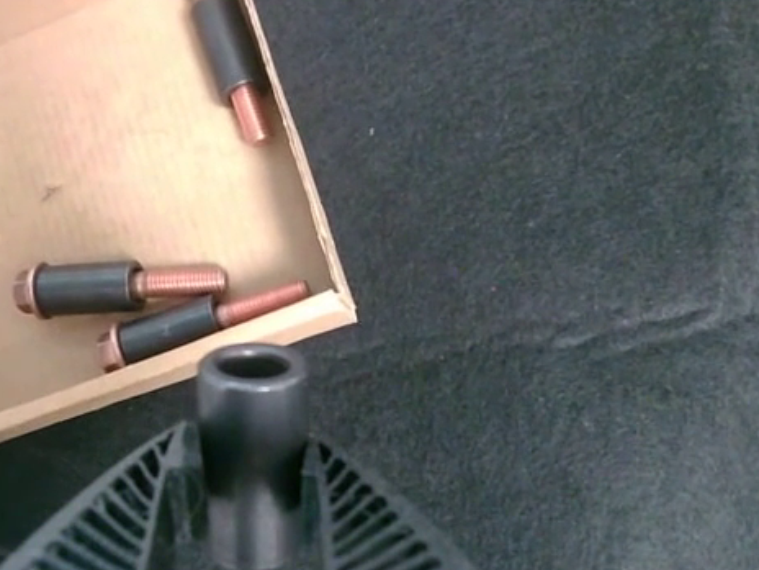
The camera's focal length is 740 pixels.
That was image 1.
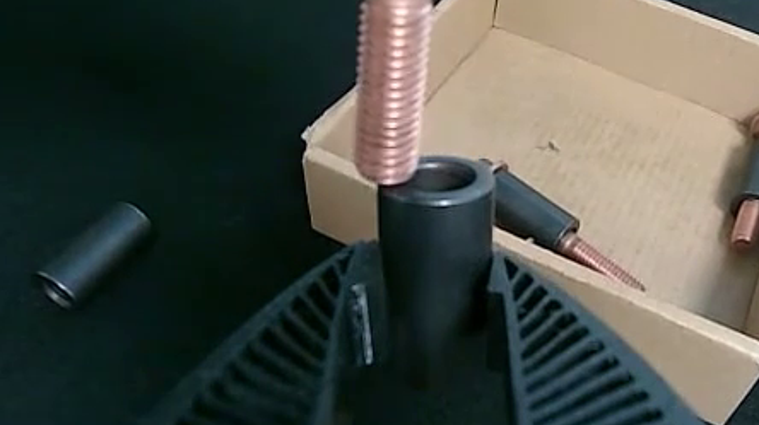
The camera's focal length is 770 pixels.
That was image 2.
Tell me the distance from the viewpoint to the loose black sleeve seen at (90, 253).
Roughly 24.8cm.
